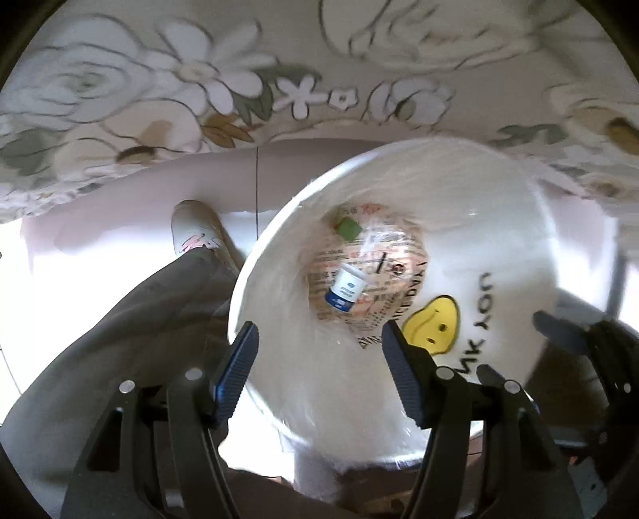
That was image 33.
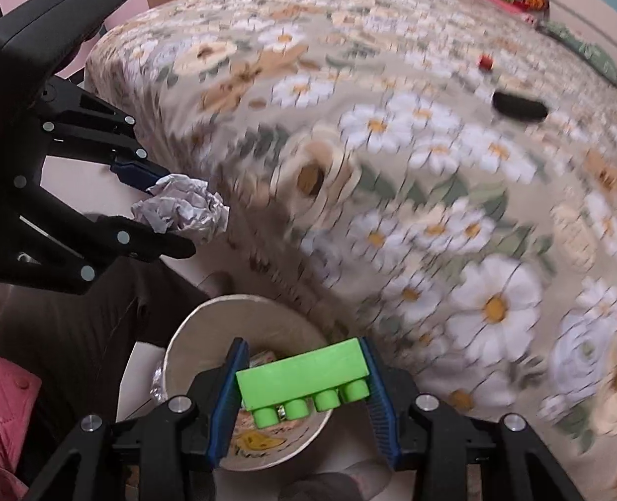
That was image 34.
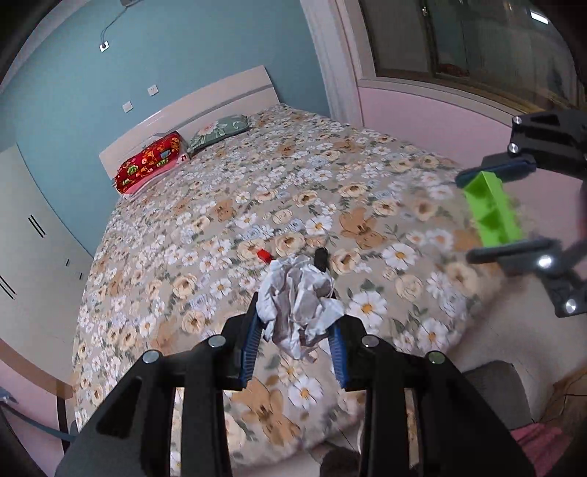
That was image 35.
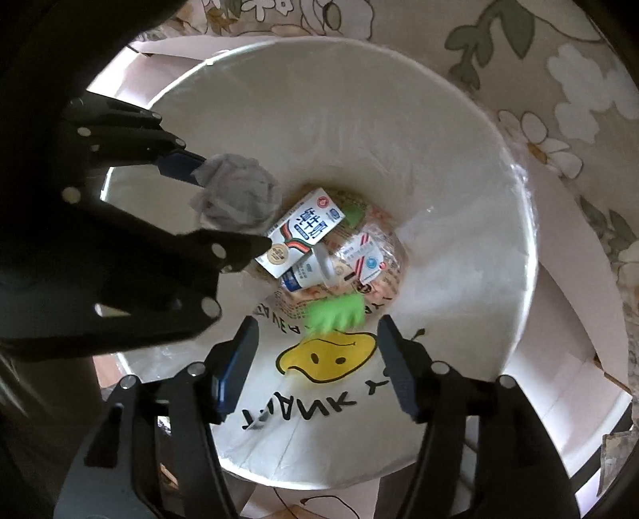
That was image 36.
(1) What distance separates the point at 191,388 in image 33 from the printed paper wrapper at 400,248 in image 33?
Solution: Around 377 millimetres.
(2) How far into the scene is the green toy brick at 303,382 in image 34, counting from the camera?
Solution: Close to 91 millimetres.
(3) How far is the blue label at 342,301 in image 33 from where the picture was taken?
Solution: I'd say 367 millimetres.
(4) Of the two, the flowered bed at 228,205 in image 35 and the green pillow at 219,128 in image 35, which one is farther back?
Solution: The green pillow is the farther one.
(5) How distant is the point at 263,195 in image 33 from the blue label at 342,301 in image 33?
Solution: My estimate is 216 millimetres.
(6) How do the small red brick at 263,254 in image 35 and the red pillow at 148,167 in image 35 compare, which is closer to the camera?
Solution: The small red brick, it seems.
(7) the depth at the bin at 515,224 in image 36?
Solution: 71 millimetres, roughly.
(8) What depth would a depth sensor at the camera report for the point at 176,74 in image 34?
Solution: Looks like 342 millimetres.
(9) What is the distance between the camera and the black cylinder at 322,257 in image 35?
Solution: About 519 millimetres.
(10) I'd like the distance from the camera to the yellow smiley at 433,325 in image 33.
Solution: 294 millimetres.
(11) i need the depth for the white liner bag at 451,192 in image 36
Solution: I'd say 114 millimetres.
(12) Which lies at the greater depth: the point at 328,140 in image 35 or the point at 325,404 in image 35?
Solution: Farther: the point at 328,140 in image 35
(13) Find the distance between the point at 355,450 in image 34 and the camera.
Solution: Roughly 552 millimetres.
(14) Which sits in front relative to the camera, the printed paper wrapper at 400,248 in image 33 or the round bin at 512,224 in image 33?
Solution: The round bin is nearer.
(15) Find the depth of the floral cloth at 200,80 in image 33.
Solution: It's roughly 59 millimetres from the lens.
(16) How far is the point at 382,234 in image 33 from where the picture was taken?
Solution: Looks like 387 millimetres.
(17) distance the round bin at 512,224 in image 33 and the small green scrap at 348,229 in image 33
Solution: The distance is about 254 millimetres.
